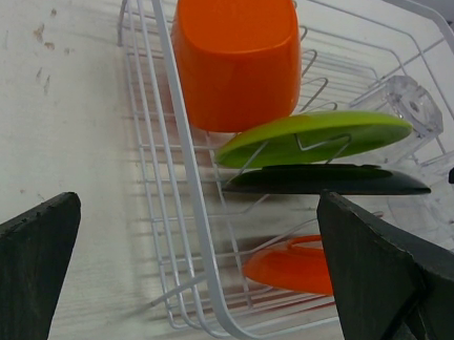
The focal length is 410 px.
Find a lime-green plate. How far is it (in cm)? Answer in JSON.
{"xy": [290, 139], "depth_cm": 28.2}
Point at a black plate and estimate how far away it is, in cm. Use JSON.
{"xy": [297, 178], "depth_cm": 27.2}
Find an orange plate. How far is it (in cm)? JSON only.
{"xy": [288, 266], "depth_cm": 26.3}
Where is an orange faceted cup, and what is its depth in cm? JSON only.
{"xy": [236, 47], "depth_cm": 27.9}
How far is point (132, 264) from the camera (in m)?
0.29
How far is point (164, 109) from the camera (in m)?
0.37
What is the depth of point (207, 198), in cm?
34.8
